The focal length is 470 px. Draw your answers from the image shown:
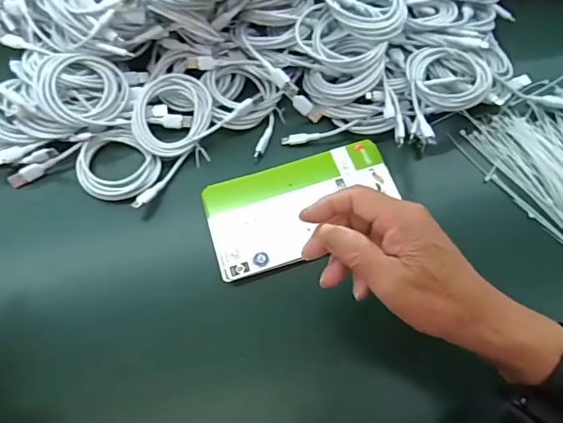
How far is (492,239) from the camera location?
47.4 centimetres

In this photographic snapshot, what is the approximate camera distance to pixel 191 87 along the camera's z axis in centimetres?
48.5

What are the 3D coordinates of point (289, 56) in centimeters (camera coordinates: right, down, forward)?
(0.8, -16.1, 49.0)

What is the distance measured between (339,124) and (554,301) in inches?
10.69

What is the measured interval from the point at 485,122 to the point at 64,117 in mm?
431

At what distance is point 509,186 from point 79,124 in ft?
1.42

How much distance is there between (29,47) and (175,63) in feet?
0.49

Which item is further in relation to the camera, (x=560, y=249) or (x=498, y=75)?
(x=498, y=75)

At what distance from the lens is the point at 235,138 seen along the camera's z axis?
500 millimetres

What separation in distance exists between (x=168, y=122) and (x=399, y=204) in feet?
0.91

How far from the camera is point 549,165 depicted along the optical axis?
0.46 m

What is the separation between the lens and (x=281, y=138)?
0.49 m

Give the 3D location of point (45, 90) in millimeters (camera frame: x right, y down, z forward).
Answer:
(-235, -120, 469)

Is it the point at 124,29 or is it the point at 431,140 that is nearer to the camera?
the point at 431,140

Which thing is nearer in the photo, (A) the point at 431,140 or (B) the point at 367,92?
(A) the point at 431,140

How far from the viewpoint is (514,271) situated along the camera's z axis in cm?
46.7

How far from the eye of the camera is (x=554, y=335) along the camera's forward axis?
12.14 inches

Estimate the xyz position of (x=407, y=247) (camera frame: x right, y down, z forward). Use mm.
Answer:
(84, 24, 315)

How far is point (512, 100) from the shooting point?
1.638ft

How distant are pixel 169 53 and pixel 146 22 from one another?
4.3 cm

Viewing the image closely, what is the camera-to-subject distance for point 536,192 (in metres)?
0.45
